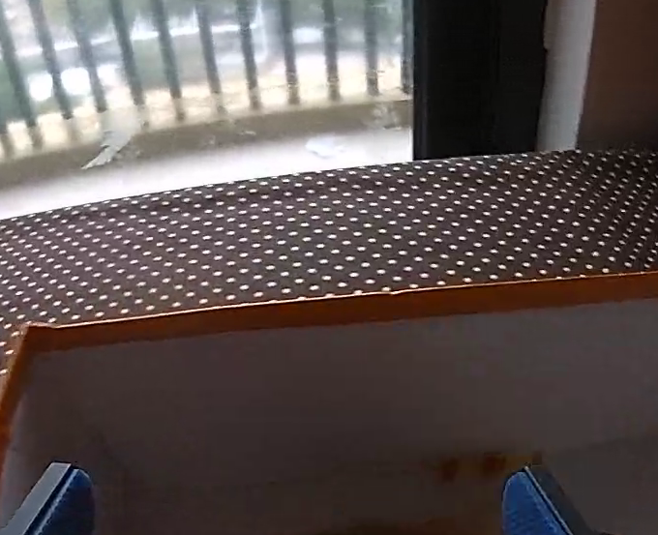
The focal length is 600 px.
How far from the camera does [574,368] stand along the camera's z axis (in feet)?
0.683

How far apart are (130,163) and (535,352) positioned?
0.561 m

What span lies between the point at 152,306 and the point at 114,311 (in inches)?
0.96

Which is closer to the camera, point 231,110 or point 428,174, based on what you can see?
point 428,174

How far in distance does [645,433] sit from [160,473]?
0.222 meters

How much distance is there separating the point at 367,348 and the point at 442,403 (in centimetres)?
4.5

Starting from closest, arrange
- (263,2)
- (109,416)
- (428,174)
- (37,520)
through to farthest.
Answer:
(37,520) → (109,416) → (428,174) → (263,2)

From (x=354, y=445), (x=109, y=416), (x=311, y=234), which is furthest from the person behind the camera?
(x=311, y=234)

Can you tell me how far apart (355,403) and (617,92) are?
1.338 feet

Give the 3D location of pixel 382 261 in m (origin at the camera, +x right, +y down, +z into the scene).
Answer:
(0.033, -0.004, 0.370)

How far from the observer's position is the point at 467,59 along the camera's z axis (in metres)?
0.546

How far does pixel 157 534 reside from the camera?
0.228 metres

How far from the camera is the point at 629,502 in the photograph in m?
0.228

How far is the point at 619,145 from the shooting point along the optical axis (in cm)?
50.1

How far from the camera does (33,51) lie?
21.42 inches

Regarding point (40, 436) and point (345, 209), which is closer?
point (40, 436)

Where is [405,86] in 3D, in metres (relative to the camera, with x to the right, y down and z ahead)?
(0.084, -0.196, 0.625)

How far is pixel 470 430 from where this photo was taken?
0.755 ft

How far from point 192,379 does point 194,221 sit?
23.5cm

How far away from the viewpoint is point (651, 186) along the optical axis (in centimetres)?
42.3

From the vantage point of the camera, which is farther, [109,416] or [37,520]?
[109,416]

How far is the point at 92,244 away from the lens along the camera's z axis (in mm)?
402

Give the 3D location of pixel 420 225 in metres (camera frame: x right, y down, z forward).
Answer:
(0.061, -0.028, 0.397)
